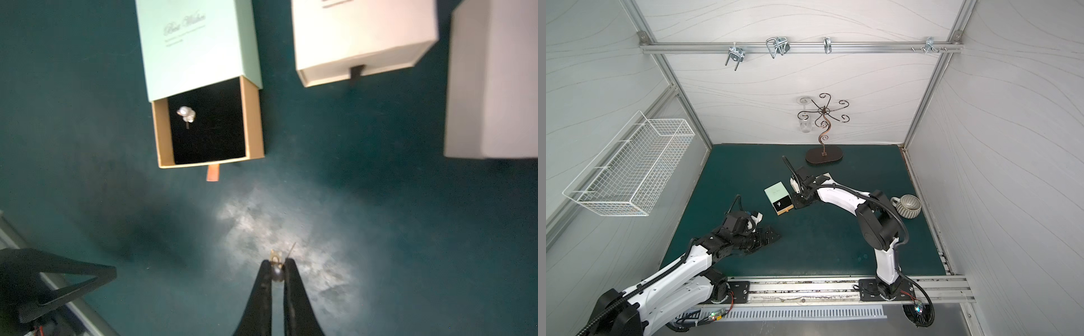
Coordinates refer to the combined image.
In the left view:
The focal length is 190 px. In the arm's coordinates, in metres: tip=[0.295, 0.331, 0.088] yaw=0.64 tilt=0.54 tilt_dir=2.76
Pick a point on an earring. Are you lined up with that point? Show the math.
Earring: at (186, 113)
Where the gripper would land: (279, 275)
Error right in the image ≈ -0.096 m
Error up in the image ≈ 0.092 m
Image right, in the arm's axes = (cos(yaw), sin(yaw)) = (cos(0.64), sin(0.64)) = (0.802, 0.597)
Image up, in the arm's axes = (-sin(yaw), cos(yaw)) = (-0.597, 0.802)
Move = error right × image right + error up × image up = -0.096 × (0.802, 0.597) + 0.092 × (-0.597, 0.802) = (-0.132, 0.016) m
Goal = tip + move = (0.295, 0.331) + (-0.132, 0.016) = (0.163, 0.347) m
Length of the move = √((-0.132)² + 0.016²) = 0.133 m
Lined up (within 0.02 m)? 0.133 ≥ 0.02, so no
